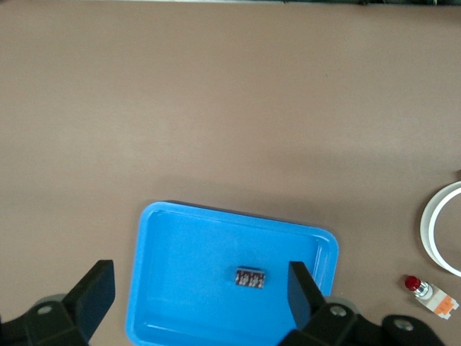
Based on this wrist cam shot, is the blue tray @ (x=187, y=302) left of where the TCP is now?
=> Yes.
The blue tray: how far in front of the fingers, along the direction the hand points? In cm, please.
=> About 34.9 cm.
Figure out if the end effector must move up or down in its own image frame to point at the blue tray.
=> Down.
